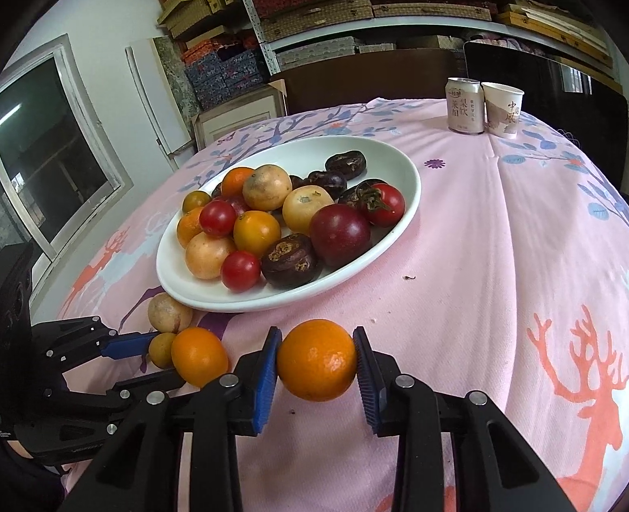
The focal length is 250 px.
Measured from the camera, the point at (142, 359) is 0.167 m away.
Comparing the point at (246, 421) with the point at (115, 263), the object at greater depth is the point at (115, 263).
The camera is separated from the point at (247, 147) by 0.485 m.
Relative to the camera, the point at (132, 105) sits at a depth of 0.942 m.
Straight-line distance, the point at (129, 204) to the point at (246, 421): 1.459 m.
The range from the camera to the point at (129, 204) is 1.077 m.
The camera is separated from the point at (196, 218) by 0.212 m.
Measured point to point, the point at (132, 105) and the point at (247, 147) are 1.181 m apart.
